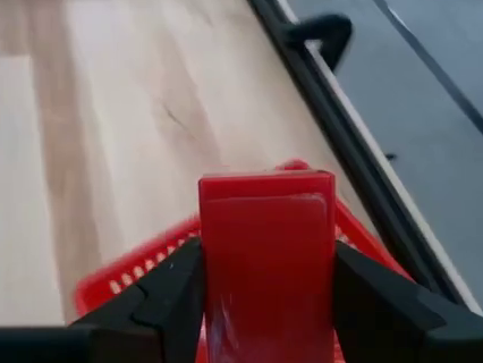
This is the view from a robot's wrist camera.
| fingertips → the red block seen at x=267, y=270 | 15 mm |
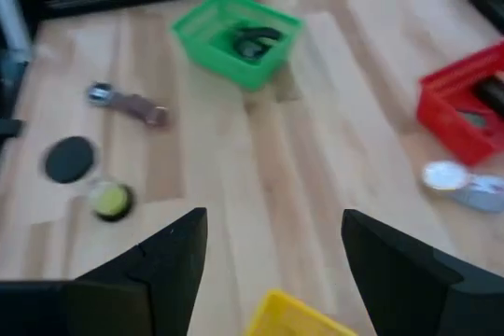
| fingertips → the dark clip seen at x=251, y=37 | 385 mm |
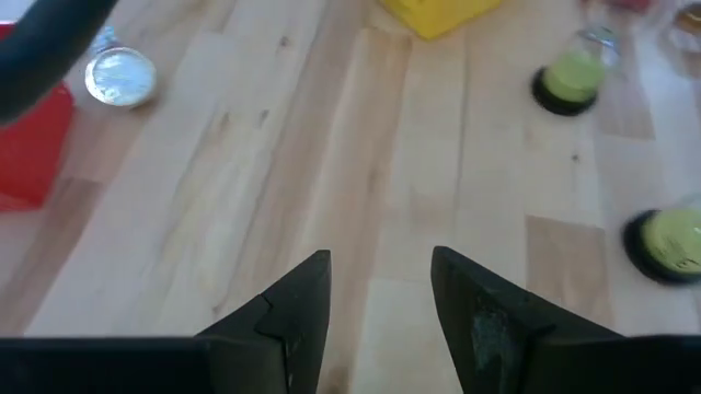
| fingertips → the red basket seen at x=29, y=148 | 227 mm |
